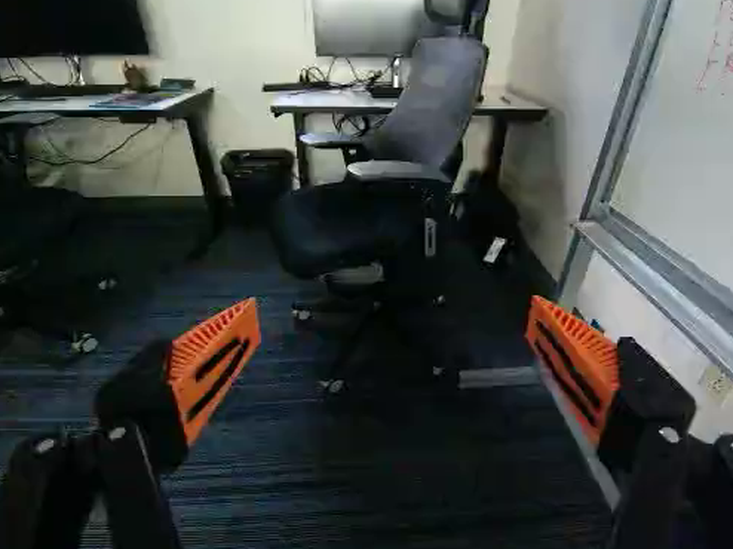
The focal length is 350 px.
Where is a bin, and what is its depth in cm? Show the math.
Location: (258, 183)
Edge pixels: (257, 150), (260, 223)
Size in the image = √((260 − 257)² + (223 − 150)²) = 73 px
Actual size ≈ 42.3 cm
Depth = focal length × actual size ÷ size in the image = 350 × 42.3 ÷ 73 = 202.8 cm
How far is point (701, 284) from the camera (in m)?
0.583
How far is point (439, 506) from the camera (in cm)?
88.4
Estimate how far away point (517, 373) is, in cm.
117.9
